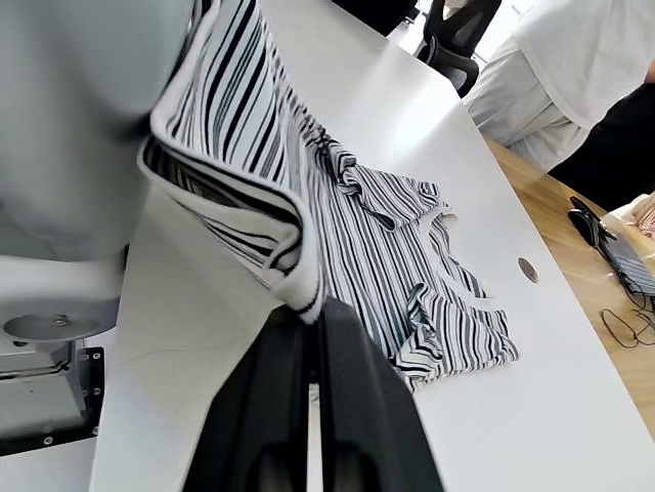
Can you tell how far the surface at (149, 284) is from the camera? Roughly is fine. Maybe 8 inches.
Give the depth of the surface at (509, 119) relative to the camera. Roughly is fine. 33 inches or so.
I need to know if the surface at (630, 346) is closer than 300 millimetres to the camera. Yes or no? no
